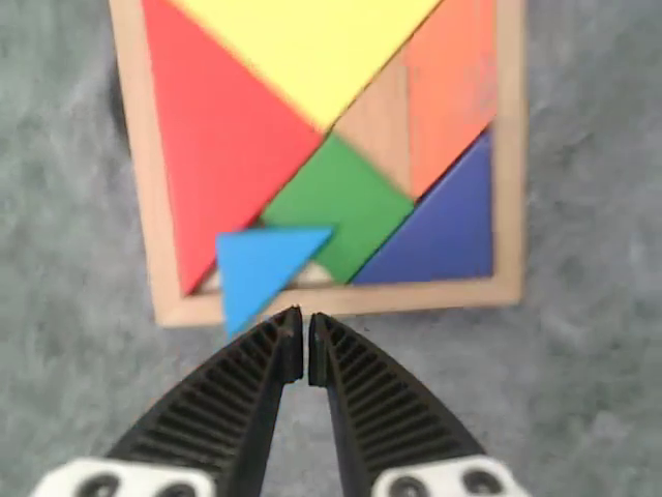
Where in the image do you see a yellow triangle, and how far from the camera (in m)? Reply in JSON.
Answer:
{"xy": [310, 47], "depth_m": 0.148}

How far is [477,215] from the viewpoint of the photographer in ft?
0.52

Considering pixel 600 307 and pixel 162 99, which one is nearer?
pixel 162 99

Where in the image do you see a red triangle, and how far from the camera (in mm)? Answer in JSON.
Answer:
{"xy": [212, 155], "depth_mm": 151}

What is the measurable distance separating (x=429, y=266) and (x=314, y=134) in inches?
2.33

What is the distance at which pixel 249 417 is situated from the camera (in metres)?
0.09

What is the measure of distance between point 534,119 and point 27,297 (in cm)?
18.5

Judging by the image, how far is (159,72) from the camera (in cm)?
14.8

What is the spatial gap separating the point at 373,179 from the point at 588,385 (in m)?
0.11

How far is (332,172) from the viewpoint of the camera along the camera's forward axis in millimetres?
154

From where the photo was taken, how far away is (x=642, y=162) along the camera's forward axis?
0.17m

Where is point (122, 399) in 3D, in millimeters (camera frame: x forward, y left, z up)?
(170, 73, -56)

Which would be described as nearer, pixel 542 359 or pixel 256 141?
pixel 256 141

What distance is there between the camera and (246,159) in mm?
151

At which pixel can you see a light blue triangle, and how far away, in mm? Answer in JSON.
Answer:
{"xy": [254, 269], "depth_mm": 153}

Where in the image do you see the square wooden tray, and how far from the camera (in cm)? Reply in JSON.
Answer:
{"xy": [508, 155], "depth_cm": 15.8}

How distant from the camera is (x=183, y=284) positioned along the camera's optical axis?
0.516ft

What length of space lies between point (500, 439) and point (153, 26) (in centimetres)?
18.7

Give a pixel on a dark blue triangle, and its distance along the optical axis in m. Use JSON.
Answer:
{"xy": [445, 227], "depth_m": 0.160}

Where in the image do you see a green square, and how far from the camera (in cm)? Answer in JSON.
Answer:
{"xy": [347, 198], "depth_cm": 15.5}

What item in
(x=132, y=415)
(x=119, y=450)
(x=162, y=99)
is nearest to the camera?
(x=119, y=450)

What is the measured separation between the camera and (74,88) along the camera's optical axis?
0.15 m

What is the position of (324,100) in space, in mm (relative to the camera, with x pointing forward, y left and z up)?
(151, 1, 46)
